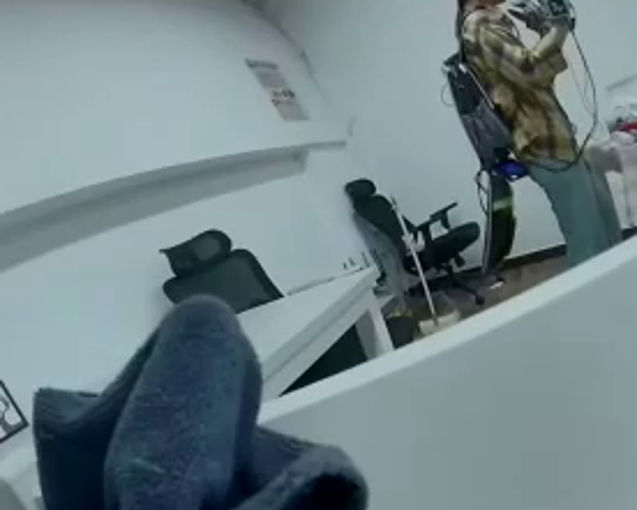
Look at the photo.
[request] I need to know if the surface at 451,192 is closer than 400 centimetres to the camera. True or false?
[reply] True
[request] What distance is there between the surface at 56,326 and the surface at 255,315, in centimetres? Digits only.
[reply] 79.4
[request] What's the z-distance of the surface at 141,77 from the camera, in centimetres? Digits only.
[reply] 166.1
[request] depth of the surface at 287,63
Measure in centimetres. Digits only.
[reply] 292.0
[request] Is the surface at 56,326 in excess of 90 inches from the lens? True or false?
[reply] False
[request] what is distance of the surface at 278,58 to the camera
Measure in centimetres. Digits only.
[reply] 284.0
